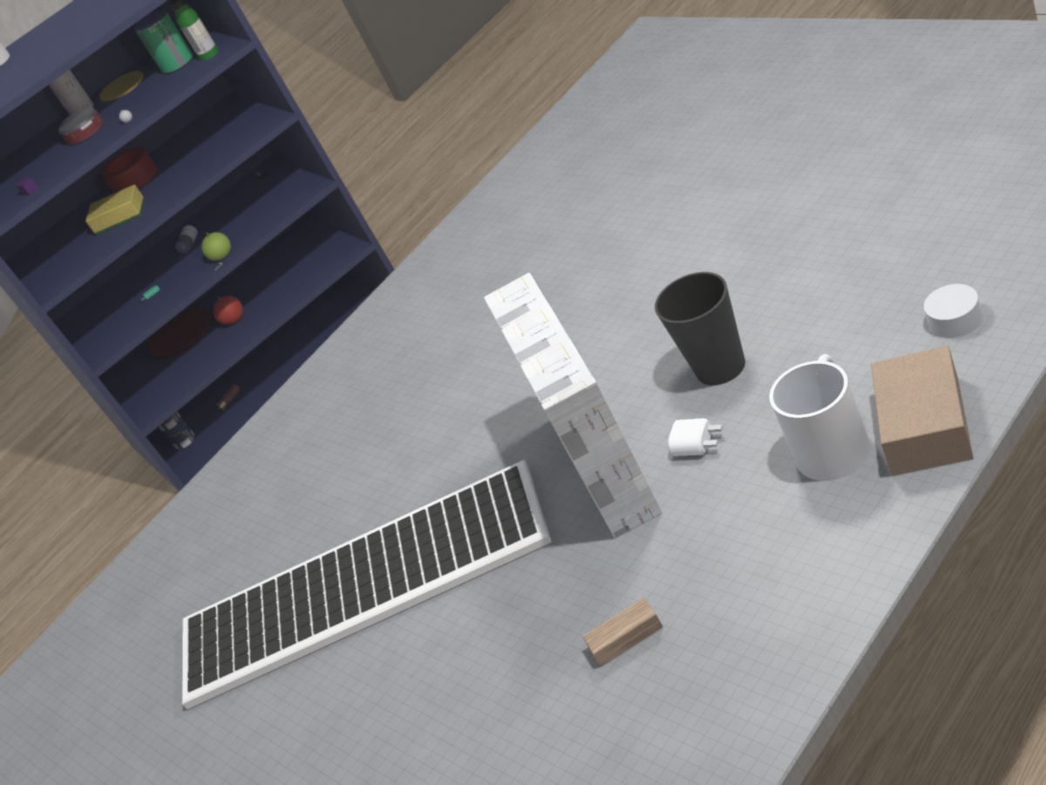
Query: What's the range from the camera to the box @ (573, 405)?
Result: 1.34 m
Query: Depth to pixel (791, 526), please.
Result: 1.36 m
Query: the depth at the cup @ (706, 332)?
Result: 1.49 m
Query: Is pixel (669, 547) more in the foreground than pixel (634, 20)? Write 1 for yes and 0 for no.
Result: 1
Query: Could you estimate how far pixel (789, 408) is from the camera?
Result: 1.40 m
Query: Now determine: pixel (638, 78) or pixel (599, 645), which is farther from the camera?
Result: pixel (638, 78)
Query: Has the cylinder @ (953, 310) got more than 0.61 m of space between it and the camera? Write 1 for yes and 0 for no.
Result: 1
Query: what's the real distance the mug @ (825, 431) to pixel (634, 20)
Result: 2.77 m
